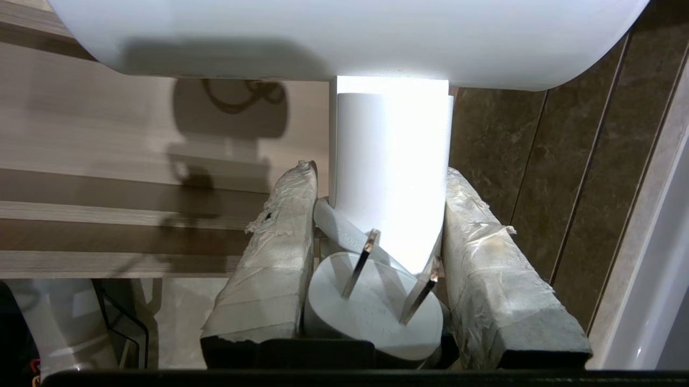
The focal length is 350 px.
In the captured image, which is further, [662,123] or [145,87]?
[145,87]

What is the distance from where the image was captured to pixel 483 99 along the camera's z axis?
1.894 ft

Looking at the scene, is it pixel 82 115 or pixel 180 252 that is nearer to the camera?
pixel 180 252

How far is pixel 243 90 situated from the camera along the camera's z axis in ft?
1.68

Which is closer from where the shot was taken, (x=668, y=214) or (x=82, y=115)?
(x=668, y=214)

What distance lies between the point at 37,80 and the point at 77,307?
33.0 cm

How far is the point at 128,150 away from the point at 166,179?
6.2 cm

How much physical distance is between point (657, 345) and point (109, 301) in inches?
30.61

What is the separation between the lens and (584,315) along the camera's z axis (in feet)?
1.30

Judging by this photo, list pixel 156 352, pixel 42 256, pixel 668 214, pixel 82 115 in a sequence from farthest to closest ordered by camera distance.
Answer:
pixel 156 352 > pixel 82 115 > pixel 668 214 > pixel 42 256

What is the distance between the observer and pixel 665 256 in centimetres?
38.1

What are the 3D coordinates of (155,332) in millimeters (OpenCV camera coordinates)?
(-447, 322, 798)

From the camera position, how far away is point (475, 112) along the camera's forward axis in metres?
0.59

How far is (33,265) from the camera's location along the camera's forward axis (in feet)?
0.95

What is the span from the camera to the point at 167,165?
1.657 ft

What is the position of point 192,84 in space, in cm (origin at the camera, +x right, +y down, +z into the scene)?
(-22.1, -15.7, 49.0)

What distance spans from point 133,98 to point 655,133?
24.55 inches

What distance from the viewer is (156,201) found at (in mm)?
424

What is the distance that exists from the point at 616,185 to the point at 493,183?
0.17 meters

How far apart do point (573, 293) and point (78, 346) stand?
69.8 centimetres

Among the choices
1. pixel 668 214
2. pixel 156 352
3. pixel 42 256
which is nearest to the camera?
pixel 42 256

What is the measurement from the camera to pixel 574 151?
0.42 metres

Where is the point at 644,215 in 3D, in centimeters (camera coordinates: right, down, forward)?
(31.7, 2.2, 36.5)
